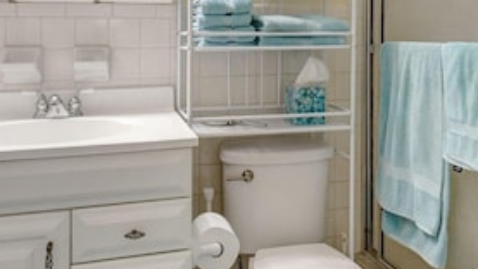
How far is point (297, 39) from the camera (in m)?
1.748
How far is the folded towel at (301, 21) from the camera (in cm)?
173.6
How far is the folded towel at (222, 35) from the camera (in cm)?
170.4
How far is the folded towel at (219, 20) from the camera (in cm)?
167.3
